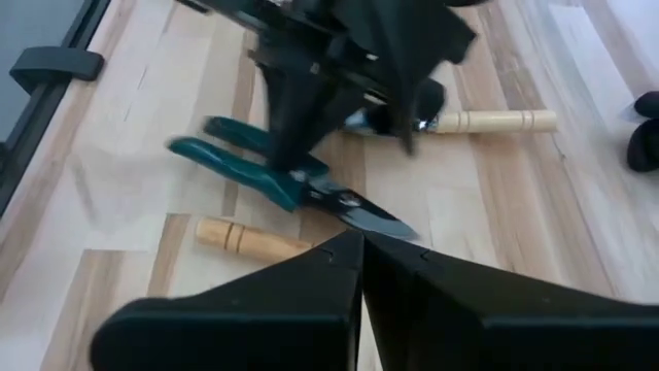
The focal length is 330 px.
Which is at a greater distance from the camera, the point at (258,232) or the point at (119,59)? point at (119,59)
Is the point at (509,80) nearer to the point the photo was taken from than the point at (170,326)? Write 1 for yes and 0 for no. 0
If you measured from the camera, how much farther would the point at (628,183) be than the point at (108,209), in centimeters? 5.1
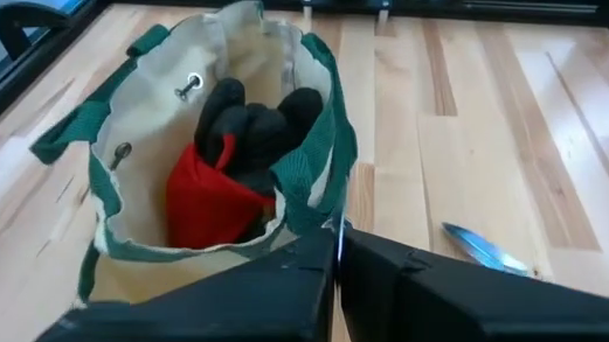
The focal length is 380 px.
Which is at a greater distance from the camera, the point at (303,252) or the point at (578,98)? point at (578,98)
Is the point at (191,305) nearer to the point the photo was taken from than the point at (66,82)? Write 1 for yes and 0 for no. 1
